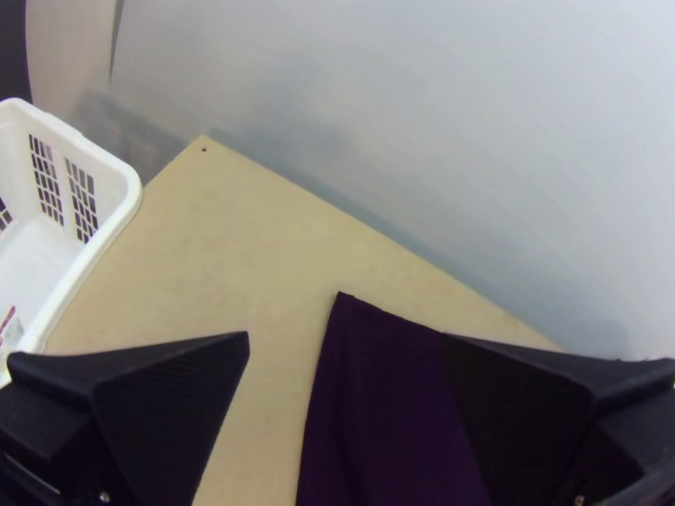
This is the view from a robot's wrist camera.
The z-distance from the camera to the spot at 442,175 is 51.3 centimeters.
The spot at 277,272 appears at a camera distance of 37.1 centimeters.
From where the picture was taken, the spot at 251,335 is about 31.9 centimeters away.
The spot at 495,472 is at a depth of 6.1 centimeters.
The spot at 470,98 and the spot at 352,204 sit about 29.6 centimeters from each other.
